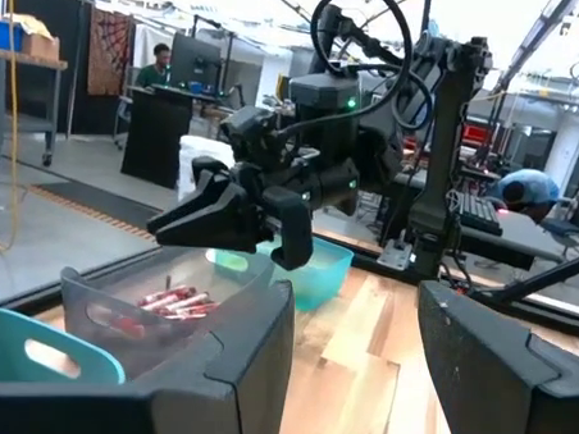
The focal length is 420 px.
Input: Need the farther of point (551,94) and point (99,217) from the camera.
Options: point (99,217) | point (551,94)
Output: point (551,94)
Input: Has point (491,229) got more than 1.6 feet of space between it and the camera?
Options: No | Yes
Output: Yes
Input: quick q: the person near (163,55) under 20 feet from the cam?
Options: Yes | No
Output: Yes
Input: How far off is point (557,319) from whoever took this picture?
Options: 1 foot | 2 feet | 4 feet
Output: 2 feet
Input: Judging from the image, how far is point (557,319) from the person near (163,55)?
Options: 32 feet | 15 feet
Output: 15 feet
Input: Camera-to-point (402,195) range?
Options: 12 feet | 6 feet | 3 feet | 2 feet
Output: 3 feet
